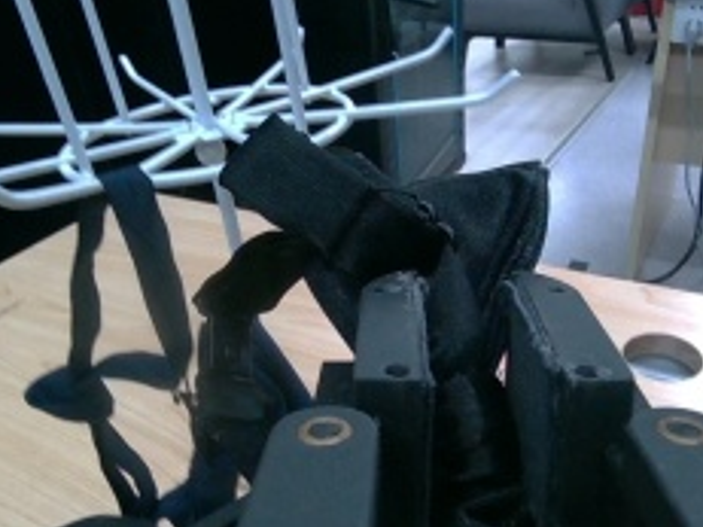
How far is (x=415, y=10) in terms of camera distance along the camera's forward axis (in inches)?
64.02

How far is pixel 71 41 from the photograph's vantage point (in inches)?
51.47

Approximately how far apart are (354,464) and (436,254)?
0.052 metres

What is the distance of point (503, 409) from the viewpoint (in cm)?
9.2

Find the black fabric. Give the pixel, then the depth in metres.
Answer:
[348,205], 0.109 metres

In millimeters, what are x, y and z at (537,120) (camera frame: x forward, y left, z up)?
(2632, -752, 574)

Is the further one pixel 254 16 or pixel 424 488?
pixel 254 16

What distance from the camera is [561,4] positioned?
9.348 ft

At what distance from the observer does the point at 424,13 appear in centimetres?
167.6

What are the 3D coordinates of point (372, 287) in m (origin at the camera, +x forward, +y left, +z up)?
(0.102, -0.004, -0.004)

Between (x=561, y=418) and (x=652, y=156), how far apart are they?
1518 mm

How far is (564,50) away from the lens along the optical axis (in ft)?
11.457

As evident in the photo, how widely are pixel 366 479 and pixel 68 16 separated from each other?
142.1 centimetres

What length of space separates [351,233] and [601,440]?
0.172ft

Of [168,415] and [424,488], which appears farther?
[168,415]

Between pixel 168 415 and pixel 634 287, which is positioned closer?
pixel 168 415

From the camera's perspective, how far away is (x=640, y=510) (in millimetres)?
65

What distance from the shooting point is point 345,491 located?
6.1cm
